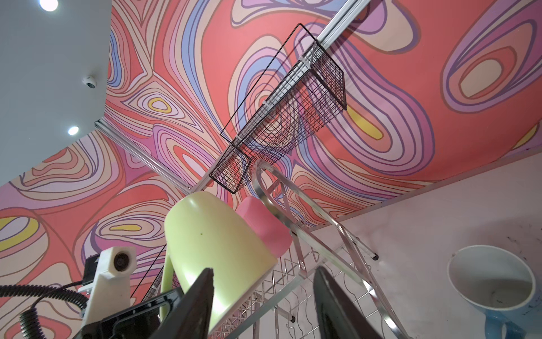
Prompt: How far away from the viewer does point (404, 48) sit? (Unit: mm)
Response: 377 mm

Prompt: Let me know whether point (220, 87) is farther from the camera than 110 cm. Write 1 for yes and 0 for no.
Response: 0

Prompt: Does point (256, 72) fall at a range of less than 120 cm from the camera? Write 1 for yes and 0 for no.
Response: 1

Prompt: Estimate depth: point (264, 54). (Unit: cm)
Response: 47.5 cm

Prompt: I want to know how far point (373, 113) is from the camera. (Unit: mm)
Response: 469 mm

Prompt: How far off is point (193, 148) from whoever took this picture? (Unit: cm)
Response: 76.8 cm

